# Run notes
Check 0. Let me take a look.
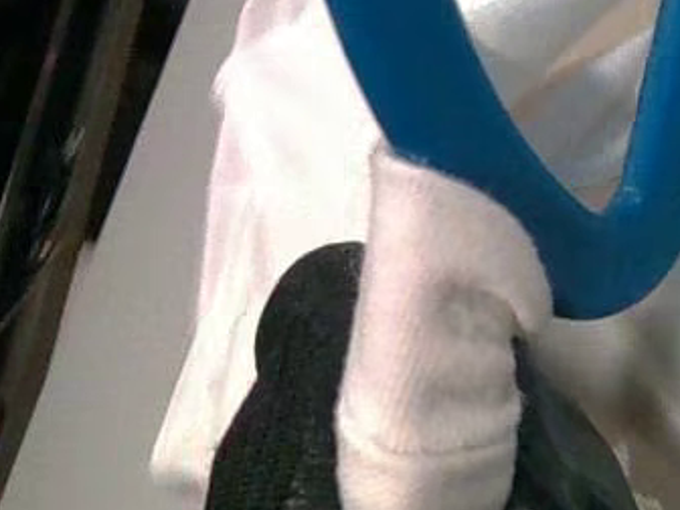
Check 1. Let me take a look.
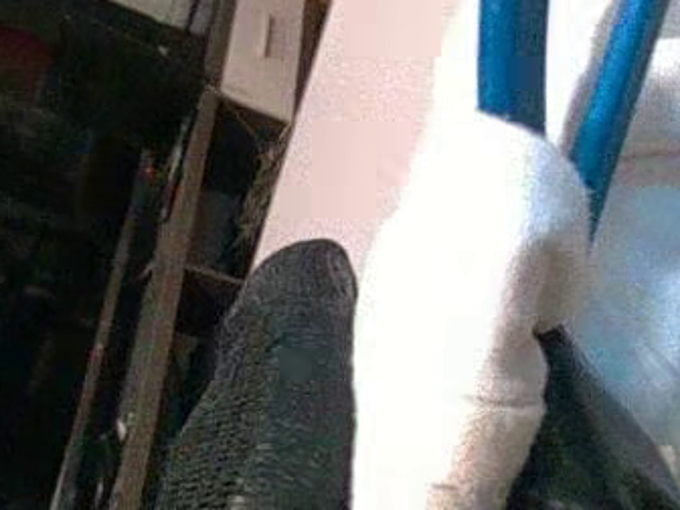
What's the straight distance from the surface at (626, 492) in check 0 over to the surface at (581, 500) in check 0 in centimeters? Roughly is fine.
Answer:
1 cm.
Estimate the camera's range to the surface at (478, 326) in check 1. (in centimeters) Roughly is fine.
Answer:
6 cm.
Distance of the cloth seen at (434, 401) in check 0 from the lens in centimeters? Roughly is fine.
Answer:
6 cm.
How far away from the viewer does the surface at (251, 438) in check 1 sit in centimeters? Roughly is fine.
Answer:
6 cm.
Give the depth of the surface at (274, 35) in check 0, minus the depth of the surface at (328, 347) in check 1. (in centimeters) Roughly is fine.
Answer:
32 cm.
